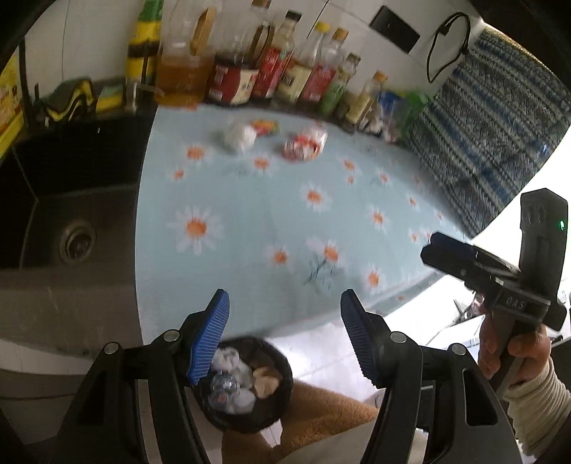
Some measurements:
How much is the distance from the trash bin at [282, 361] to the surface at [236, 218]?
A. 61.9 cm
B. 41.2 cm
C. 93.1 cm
B.
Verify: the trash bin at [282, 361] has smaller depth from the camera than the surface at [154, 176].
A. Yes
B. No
B.
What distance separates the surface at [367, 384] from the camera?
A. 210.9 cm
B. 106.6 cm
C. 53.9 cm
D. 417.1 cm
B.
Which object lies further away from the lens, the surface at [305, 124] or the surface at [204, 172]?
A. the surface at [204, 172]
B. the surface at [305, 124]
B.
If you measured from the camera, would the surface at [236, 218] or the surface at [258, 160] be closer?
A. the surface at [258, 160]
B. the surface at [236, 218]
B.
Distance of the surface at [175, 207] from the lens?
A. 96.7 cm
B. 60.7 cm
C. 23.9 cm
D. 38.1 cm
C.
